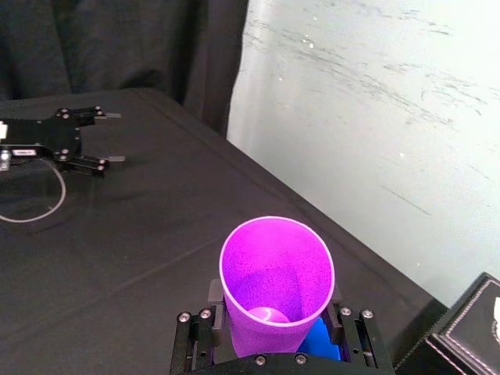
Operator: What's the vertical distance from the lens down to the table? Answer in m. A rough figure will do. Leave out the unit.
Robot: 0.33
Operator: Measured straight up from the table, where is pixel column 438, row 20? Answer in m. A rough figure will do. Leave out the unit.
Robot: 0.29
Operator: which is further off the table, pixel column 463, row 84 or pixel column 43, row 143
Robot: pixel column 463, row 84
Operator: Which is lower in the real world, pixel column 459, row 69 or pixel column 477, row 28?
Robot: pixel column 459, row 69
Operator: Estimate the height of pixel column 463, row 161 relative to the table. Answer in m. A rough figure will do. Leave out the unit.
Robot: 0.09
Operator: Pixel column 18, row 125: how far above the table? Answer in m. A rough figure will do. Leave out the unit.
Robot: 0.13
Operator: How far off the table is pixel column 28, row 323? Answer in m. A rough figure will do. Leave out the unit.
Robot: 0.00
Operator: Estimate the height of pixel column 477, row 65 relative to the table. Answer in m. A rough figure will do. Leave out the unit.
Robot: 0.24
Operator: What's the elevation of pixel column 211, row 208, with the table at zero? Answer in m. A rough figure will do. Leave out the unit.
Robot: 0.00
